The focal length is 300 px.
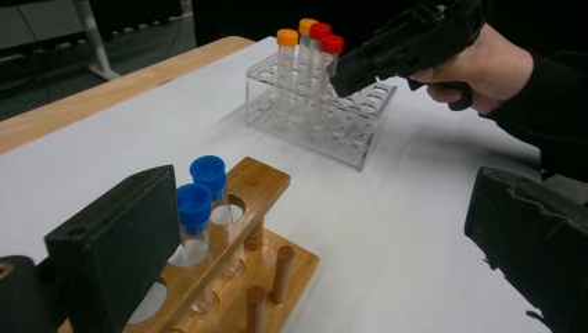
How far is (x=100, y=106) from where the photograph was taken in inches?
16.38

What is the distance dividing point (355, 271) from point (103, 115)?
341mm

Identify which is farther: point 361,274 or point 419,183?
point 419,183

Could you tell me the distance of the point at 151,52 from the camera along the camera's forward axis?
1941mm

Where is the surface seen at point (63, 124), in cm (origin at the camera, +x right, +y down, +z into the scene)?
(-29.2, -5.4, 37.8)

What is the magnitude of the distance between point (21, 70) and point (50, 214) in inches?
76.10

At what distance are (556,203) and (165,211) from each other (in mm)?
91

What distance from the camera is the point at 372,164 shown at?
13.68 inches

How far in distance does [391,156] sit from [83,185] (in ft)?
1.075

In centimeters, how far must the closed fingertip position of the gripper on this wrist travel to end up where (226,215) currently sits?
7.2

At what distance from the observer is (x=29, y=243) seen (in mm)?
233

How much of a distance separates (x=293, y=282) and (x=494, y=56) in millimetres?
263

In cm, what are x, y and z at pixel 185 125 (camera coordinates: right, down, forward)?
(-13.3, -5.1, 36.8)

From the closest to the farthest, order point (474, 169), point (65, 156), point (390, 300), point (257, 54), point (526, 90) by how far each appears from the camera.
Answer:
point (390, 300) → point (526, 90) → point (65, 156) → point (474, 169) → point (257, 54)

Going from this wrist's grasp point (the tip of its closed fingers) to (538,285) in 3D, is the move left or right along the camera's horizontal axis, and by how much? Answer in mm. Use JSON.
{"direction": "right", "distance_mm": 44}

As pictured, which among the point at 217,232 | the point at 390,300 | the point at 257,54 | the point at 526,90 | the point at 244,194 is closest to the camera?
the point at 217,232

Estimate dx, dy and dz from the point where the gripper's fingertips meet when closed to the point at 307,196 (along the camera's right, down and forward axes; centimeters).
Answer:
(0.3, 2.2, 18.7)

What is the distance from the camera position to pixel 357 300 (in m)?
0.226

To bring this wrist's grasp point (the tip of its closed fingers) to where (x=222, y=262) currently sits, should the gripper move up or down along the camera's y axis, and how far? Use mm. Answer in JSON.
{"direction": "down", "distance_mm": 41}

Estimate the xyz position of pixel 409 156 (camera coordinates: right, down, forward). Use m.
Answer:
(0.141, -0.013, 0.366)

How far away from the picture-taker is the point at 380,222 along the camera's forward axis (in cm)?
28.5

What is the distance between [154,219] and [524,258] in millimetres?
88

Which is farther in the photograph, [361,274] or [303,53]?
[303,53]

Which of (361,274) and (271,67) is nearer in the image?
(361,274)

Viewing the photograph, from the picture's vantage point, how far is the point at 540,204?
6.4cm

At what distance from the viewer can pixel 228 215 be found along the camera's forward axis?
0.166 meters

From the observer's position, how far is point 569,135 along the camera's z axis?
11.74 inches
